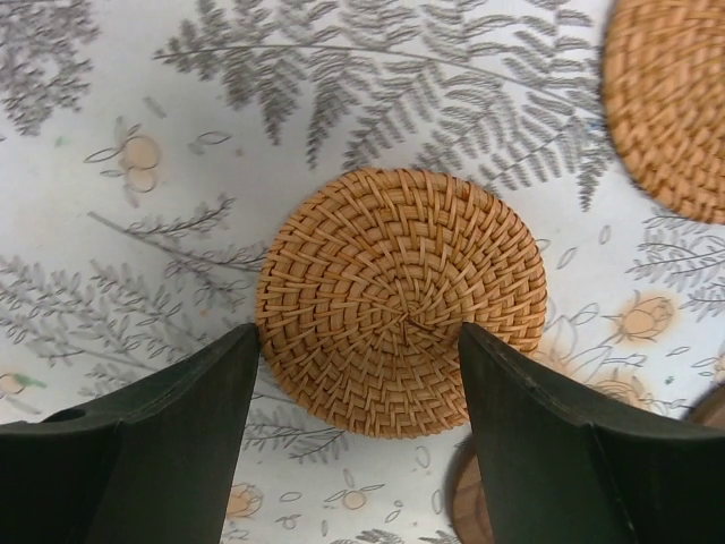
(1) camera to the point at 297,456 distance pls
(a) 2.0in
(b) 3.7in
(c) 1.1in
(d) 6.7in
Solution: d
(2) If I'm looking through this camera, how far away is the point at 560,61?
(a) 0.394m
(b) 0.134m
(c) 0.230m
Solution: b
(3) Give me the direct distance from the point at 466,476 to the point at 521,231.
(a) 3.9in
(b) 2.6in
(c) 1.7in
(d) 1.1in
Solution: a
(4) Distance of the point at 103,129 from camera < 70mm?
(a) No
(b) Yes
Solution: a
